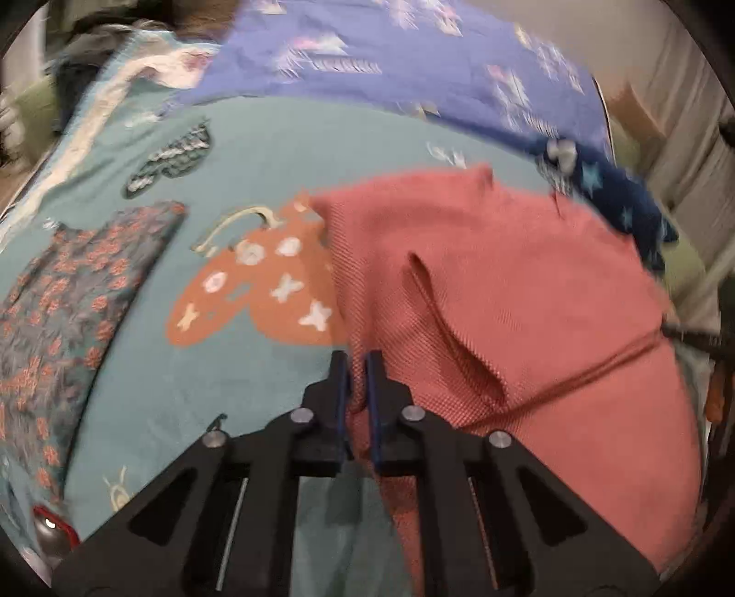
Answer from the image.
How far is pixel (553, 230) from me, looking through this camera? 20 centimeters
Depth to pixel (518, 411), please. 12 centimeters
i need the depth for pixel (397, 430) 8 centimeters
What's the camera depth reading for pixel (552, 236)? 20 centimeters
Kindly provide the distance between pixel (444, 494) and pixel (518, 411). 10 centimeters
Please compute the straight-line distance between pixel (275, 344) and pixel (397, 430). 8 centimeters
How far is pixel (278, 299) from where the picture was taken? 15 centimeters
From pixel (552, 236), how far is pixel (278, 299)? 22 centimeters
